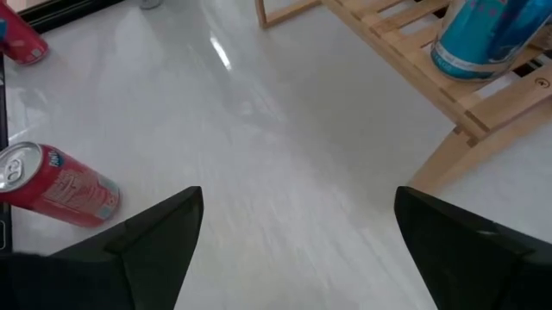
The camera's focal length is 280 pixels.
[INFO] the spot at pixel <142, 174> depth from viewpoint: 39.3 cm
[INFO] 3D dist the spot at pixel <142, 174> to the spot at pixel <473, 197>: 42.4 cm
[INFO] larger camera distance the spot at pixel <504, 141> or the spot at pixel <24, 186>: the spot at pixel <504, 141>
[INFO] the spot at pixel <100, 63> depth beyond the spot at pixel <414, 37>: 28.7 cm
